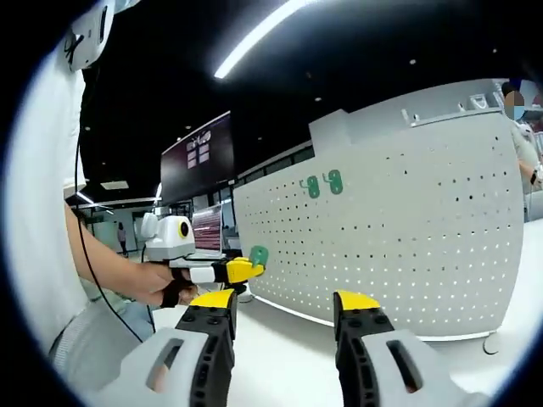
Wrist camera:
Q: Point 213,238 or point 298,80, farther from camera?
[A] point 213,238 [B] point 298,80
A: B
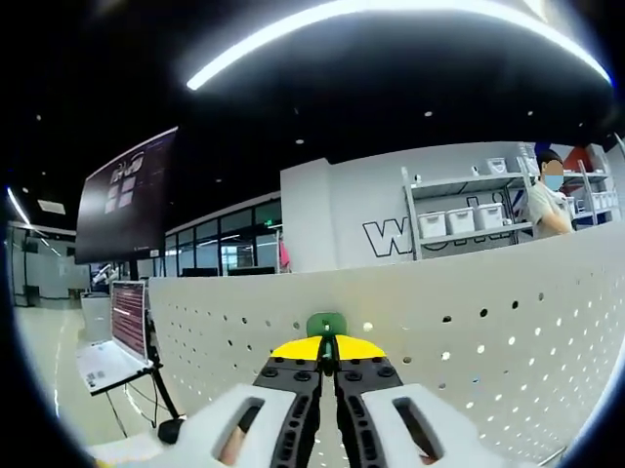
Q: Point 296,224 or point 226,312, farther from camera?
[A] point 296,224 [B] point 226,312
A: A
